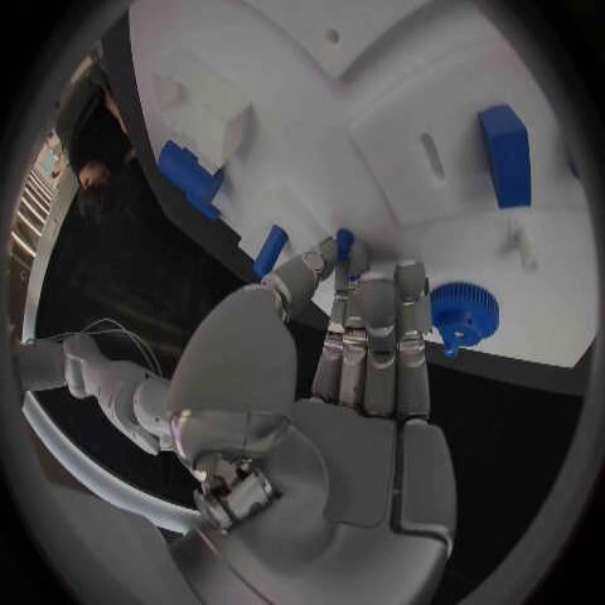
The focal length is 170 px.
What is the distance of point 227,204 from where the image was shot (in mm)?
167

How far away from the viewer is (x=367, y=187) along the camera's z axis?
0.259ft

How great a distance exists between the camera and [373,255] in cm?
11.9

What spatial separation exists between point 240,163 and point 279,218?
4.6 centimetres

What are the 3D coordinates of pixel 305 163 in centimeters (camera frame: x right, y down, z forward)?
(0.0, -6.3, 8.5)

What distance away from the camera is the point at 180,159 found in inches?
4.25

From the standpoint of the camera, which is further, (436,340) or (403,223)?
(436,340)

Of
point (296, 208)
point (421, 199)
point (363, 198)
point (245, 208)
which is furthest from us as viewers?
point (245, 208)

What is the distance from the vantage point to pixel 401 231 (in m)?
0.088

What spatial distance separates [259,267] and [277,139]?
73 mm

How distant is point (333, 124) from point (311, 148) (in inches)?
0.70

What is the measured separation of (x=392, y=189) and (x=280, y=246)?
0.088 meters

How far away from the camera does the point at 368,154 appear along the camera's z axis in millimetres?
61

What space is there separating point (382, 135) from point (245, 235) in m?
0.187

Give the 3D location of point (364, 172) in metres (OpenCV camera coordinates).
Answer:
(0.029, -0.051, 0.073)

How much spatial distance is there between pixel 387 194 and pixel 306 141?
46 mm

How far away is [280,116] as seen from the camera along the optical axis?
0.218ft

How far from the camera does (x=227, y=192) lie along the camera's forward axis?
0.487 ft

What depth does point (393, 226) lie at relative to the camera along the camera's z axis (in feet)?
0.292

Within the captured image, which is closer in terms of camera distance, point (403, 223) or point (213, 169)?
point (403, 223)

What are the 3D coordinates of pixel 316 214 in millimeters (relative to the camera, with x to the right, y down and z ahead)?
(8, -50, 116)

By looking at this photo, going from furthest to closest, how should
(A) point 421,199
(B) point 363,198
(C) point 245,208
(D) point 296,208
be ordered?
(C) point 245,208 > (D) point 296,208 > (B) point 363,198 > (A) point 421,199
